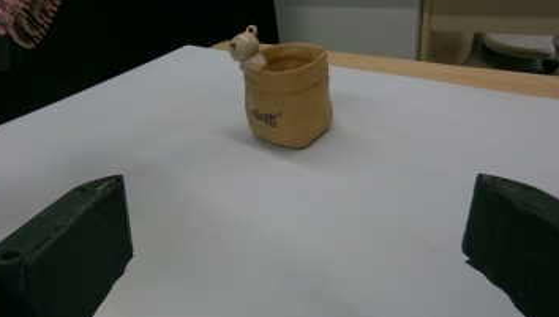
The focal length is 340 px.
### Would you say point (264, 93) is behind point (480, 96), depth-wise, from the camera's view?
no

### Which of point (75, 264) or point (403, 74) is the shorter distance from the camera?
point (75, 264)

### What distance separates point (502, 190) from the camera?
8.0 cm

